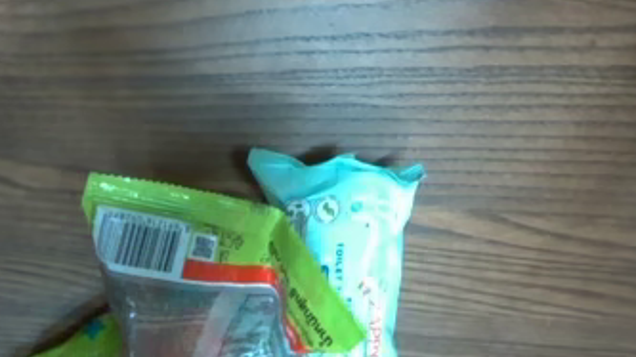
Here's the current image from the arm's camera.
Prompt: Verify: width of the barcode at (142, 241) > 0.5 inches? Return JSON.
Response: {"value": true}

